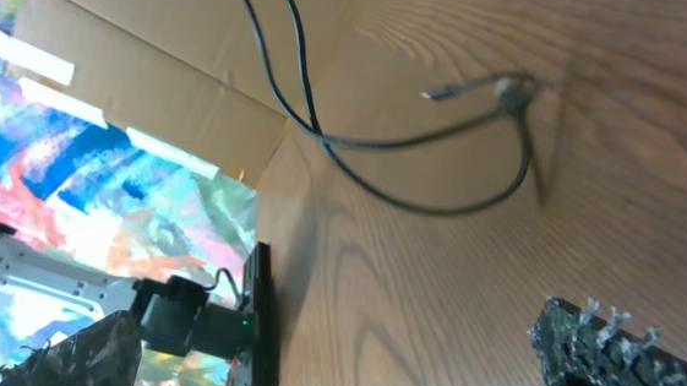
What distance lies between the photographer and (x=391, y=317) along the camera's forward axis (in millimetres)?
322

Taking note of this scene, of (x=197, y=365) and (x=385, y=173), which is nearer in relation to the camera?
(x=385, y=173)

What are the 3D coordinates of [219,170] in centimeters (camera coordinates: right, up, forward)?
(-31.9, 5.7, 101.3)

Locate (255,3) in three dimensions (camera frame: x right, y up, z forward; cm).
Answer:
(-19.1, 41.0, 85.5)

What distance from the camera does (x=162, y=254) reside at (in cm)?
108.7

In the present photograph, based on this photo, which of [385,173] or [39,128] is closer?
[385,173]

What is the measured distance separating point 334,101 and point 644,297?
2.014 feet

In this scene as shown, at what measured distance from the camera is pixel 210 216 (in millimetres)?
1068

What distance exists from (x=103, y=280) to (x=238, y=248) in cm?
67.9

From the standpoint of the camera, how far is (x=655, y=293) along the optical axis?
17.5cm

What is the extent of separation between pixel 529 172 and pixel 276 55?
762 mm

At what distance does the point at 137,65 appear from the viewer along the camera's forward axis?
0.859 meters

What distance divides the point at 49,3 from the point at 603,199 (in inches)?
39.44

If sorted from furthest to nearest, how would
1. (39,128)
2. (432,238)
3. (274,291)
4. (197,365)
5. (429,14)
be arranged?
(197,365) > (39,128) > (274,291) > (429,14) > (432,238)

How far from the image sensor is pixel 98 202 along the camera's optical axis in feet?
3.231

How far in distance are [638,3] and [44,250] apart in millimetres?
1244

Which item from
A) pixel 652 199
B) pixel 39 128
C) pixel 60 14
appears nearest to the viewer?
pixel 652 199

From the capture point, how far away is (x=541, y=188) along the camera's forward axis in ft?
0.825

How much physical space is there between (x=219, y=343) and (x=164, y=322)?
0.077 meters

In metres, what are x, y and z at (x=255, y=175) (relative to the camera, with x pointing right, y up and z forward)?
(-0.232, 0.045, 1.035)

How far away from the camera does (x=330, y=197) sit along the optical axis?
548 millimetres

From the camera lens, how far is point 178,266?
3.659 feet

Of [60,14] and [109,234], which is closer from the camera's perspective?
[60,14]
